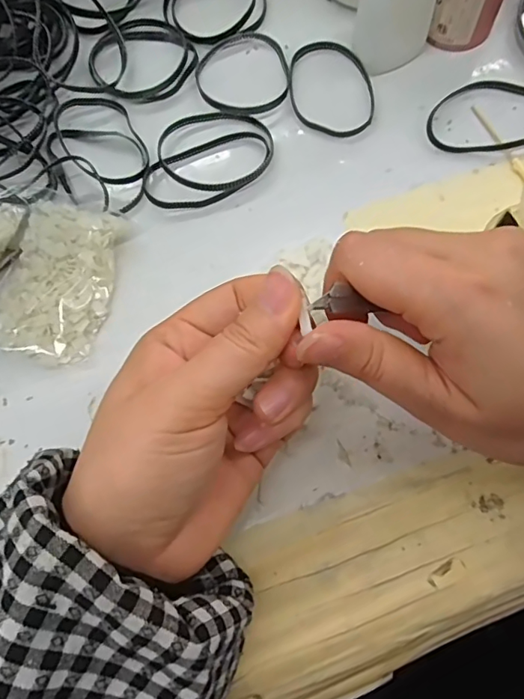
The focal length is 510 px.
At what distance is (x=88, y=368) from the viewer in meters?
0.253

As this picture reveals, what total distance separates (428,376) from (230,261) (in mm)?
135

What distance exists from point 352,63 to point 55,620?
0.315m

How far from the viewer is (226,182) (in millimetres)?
281

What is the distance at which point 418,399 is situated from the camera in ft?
0.574

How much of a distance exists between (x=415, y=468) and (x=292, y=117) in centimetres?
20.7

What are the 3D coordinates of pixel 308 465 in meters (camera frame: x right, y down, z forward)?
(0.021, 0.054, 0.238)

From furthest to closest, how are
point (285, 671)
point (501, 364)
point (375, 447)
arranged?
1. point (375, 447)
2. point (285, 671)
3. point (501, 364)

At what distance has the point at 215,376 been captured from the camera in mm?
163

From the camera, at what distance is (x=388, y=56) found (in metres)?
0.294

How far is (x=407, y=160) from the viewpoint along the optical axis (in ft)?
0.941

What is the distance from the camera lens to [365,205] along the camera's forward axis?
279 mm

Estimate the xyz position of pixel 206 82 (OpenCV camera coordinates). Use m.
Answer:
(-0.033, -0.160, 0.306)

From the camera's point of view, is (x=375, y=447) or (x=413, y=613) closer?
(x=413, y=613)

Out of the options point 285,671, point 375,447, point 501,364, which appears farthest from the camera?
point 375,447

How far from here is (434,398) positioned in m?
0.172

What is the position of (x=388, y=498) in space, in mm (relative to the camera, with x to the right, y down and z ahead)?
(57, 67, 231)

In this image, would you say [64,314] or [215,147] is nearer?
[64,314]

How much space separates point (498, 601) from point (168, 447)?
162mm

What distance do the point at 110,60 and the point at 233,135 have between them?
95 mm

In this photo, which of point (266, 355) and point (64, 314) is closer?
point (266, 355)

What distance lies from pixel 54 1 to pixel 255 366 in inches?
10.90

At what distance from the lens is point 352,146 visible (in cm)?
29.1
